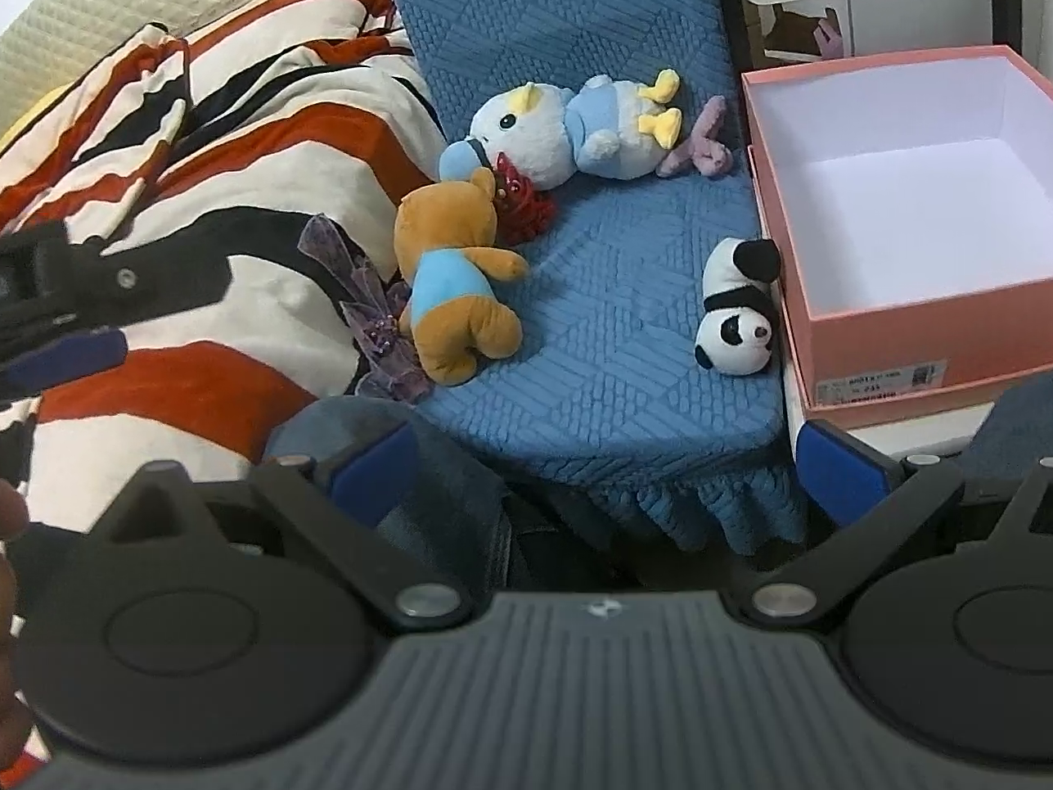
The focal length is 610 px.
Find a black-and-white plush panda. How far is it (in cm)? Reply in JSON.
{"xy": [736, 333], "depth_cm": 43.2}
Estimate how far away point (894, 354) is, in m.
0.330
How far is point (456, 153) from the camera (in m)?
0.617
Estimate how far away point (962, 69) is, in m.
0.516
